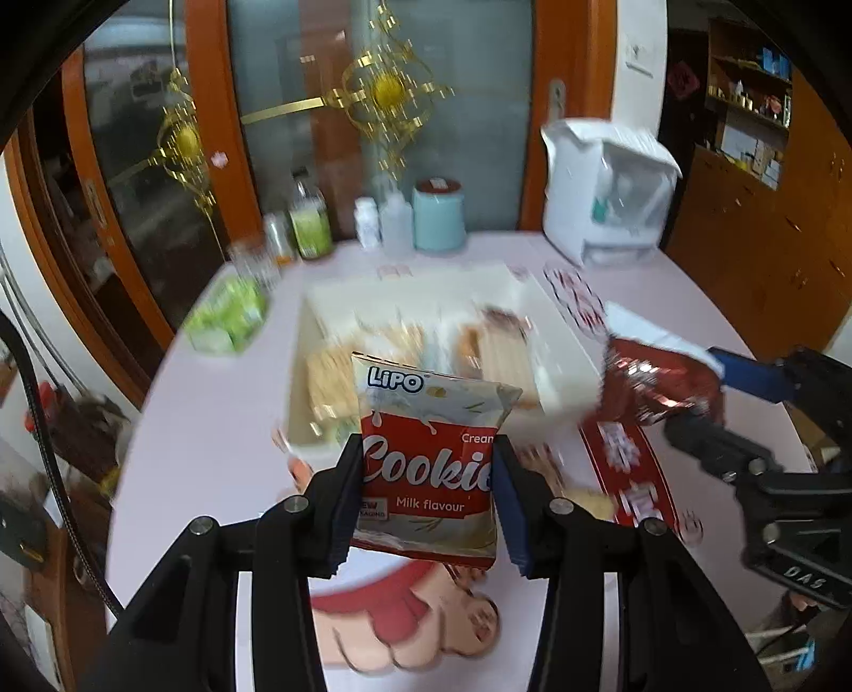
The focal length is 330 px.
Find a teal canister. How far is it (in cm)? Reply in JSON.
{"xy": [440, 216], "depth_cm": 56.1}
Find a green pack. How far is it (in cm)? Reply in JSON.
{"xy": [224, 320], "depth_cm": 44.7}
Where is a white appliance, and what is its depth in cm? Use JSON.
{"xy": [607, 197], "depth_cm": 49.8}
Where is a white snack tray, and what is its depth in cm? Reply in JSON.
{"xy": [549, 341], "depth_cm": 39.3}
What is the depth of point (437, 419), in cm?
11.1
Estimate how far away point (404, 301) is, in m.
0.451
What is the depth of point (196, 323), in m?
0.419
